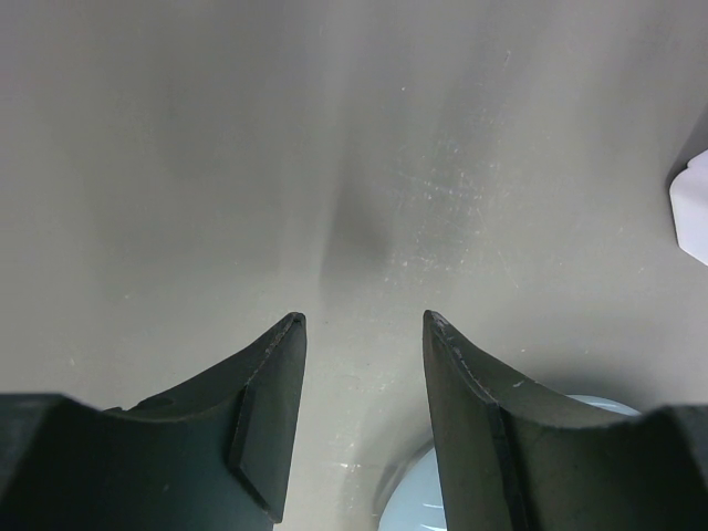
Am I right that the spot at pixel x=297, y=510 is closer to the camera than the spot at pixel x=347, y=269, or not?
no
Determine the distance from the spot at pixel x=387, y=457 to the spot at pixel x=347, y=269. A rough figure will do. Answer in a sentence.
My estimate is 116 mm.
From the camera, how far is the spot at pixel x=253, y=277? A rough figure will do. Answer in a sentence.
The spot at pixel x=253, y=277 sits about 166 mm away.
What's the z-distance of the spot at pixel x=595, y=377 from the camera? A rough figure will do. Answer in a sentence.
Its depth is about 218 mm.
